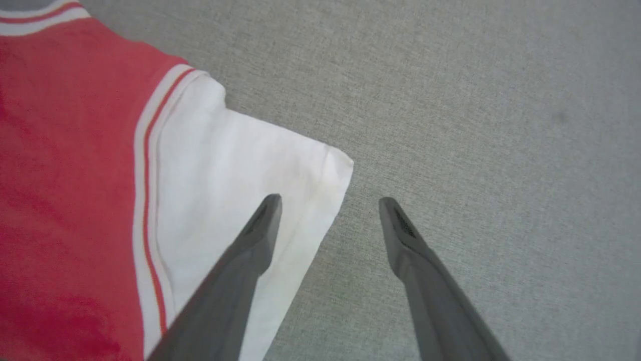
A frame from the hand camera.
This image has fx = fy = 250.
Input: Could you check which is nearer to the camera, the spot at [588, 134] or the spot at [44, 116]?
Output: The spot at [44, 116]
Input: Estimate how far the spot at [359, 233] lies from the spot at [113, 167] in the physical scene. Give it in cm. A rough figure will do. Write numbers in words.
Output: Fourteen centimetres
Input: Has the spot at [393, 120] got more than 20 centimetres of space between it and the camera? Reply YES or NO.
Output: NO
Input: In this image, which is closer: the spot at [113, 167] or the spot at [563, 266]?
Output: The spot at [113, 167]
